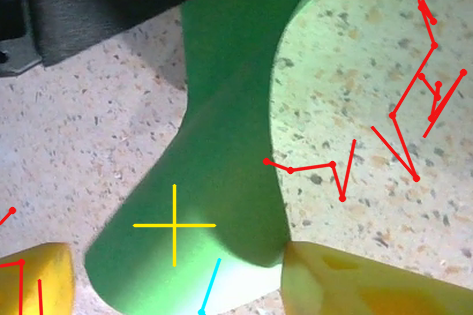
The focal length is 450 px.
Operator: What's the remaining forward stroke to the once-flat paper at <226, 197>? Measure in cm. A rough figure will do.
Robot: about 2cm
